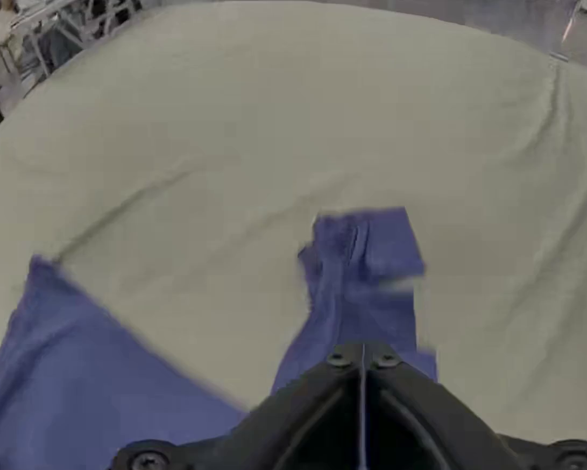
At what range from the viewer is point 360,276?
31.1 centimetres

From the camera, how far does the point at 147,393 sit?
0.894 ft

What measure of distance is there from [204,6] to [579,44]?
4065mm

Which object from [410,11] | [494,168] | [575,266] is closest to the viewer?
[575,266]

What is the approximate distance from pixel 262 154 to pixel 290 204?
0.103 metres

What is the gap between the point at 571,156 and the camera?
366mm

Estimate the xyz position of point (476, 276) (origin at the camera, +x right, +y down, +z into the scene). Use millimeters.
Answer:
(198, 50, 292)

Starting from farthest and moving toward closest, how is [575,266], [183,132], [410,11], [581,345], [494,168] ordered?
[410,11]
[183,132]
[494,168]
[575,266]
[581,345]

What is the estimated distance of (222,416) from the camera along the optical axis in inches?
10.05

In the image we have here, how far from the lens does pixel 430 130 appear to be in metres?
0.426

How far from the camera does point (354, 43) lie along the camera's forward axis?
2.053 ft

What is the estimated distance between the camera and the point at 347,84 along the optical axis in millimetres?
517

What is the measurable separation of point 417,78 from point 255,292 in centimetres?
50.6

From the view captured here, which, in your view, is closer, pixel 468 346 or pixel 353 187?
pixel 468 346

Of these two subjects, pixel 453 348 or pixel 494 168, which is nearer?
pixel 453 348

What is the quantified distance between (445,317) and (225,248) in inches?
9.93

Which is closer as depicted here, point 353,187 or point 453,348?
point 453,348

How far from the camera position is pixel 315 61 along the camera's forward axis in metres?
0.582

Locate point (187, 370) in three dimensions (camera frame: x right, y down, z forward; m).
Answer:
(-0.111, 0.135, 0.284)

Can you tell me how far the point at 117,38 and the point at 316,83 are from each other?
94.2 cm

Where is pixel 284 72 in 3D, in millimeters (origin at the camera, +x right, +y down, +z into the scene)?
(-29, -322, 561)

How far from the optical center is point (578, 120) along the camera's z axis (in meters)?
0.418

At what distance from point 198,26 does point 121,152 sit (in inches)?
24.19
